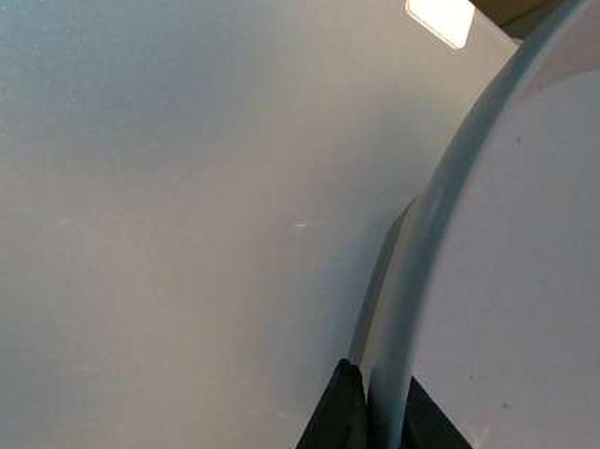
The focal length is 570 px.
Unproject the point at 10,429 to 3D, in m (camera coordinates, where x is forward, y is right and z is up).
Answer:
(0.356, -0.182, -0.129)

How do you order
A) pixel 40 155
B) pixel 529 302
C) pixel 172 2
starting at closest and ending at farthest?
pixel 529 302
pixel 40 155
pixel 172 2

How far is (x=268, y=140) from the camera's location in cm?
47.0

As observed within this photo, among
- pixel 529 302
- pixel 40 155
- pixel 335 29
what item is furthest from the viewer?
pixel 335 29

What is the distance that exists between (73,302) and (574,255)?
0.333 m

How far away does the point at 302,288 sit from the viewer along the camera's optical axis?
1.547 ft

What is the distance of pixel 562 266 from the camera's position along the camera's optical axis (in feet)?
0.432

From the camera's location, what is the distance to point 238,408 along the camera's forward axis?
1.422ft

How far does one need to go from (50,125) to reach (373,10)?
308 millimetres

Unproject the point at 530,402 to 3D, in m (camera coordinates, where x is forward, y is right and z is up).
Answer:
(0.130, 0.054, -0.042)

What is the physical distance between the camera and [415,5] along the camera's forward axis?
1.861 feet

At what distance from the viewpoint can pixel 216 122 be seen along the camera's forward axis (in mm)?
449

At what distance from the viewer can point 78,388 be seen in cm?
37.8

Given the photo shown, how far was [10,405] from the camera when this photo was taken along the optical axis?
358mm

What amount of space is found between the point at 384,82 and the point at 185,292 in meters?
0.271

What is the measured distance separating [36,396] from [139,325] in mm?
79

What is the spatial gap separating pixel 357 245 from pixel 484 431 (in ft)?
1.253

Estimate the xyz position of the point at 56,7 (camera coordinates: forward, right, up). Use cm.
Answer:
(39.6, -16.4, 14.6)

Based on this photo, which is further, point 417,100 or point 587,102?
point 417,100

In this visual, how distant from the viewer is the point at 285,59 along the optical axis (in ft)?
1.594

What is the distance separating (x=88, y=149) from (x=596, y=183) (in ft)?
1.119

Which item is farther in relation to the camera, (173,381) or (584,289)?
(173,381)

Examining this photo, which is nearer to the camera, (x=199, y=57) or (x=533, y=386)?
(x=533, y=386)
